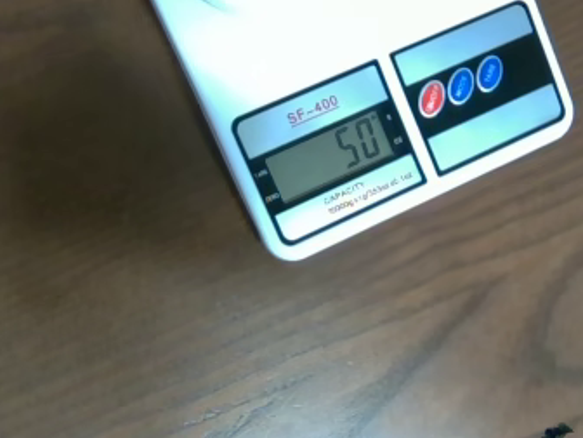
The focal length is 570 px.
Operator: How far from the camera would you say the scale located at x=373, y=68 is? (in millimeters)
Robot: 232 mm, roughly.
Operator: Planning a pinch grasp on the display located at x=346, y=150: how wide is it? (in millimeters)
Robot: 19 mm wide.
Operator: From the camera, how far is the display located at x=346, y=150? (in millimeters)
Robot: 231 mm or so.
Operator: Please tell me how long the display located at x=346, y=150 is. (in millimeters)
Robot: I'd say 50 mm.
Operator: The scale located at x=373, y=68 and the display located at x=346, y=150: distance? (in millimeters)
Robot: roughly 36 mm
